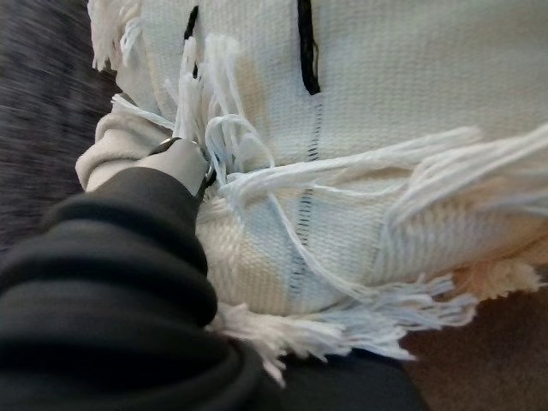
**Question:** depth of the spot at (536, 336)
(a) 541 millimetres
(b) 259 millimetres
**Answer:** (b)

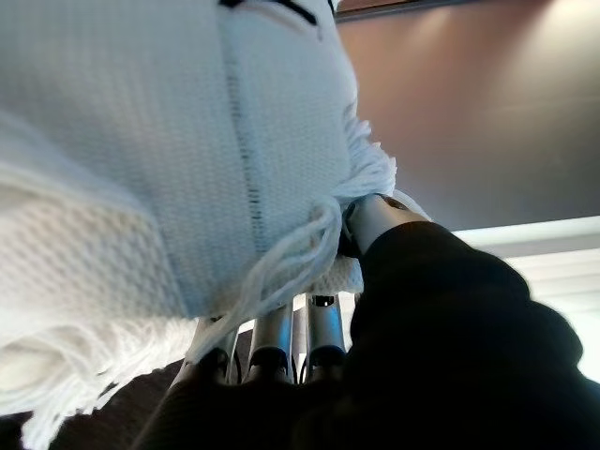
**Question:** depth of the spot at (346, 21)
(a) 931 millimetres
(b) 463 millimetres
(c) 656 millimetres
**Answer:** (a)

